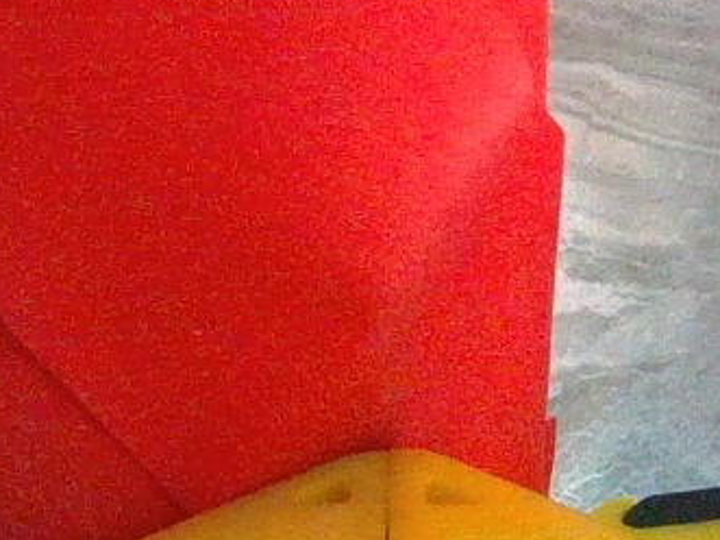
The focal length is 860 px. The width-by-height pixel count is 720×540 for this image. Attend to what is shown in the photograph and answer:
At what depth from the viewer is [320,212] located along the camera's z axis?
0.072m

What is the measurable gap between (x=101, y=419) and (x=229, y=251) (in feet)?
0.053

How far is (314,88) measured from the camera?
0.220 ft

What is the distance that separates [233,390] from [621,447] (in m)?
0.079

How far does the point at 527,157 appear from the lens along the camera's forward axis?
0.087 metres

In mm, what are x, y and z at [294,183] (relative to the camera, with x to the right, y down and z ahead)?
(-5, -7, 70)

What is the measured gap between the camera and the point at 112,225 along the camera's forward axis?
0.062 meters

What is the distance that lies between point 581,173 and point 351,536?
50 mm

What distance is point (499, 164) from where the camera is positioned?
0.276ft

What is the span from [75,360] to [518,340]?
0.169 feet

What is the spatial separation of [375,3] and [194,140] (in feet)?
0.061

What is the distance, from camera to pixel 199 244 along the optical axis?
6.7 cm

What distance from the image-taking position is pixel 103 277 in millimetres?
63

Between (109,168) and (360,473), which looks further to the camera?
(360,473)

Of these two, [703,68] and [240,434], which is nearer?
[240,434]

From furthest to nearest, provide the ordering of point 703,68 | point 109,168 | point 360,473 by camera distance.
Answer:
1. point 703,68
2. point 360,473
3. point 109,168

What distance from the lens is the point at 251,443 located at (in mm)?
78

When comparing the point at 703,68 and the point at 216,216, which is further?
the point at 703,68

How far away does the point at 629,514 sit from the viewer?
4.80 inches

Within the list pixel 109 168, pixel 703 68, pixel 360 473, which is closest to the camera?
pixel 109 168

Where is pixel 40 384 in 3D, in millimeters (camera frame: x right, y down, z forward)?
(-23, 8, 64)

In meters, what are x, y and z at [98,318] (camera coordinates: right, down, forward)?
(-0.019, 0.004, 0.064)
